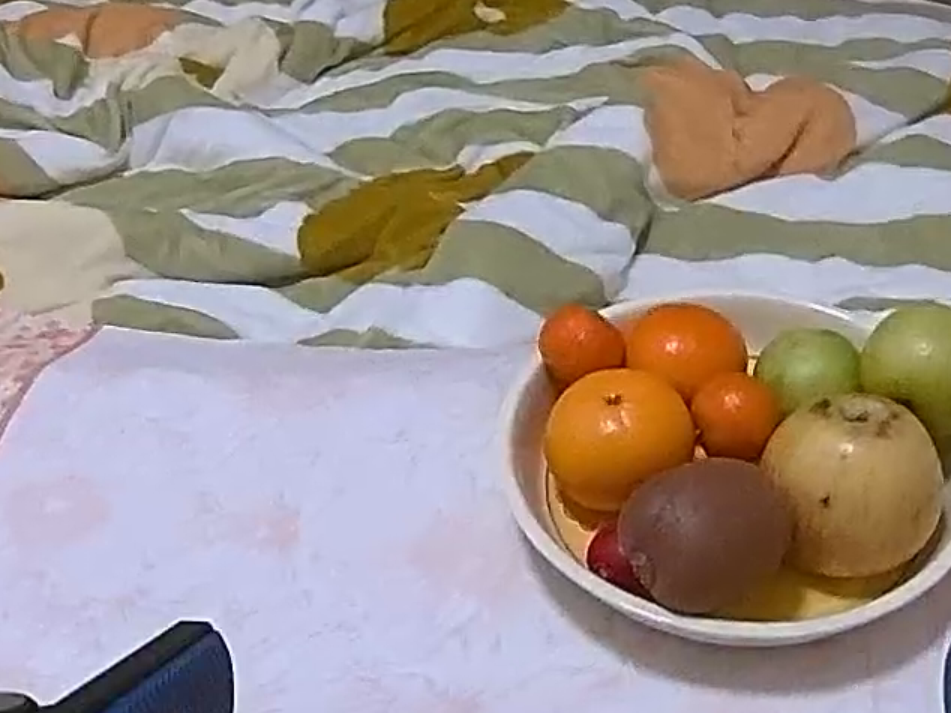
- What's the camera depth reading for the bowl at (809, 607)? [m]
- 0.418 m.
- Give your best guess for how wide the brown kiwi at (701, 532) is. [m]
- 0.057 m.
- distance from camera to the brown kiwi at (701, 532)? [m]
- 0.382 m.
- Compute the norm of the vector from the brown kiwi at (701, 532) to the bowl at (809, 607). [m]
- 0.068 m.
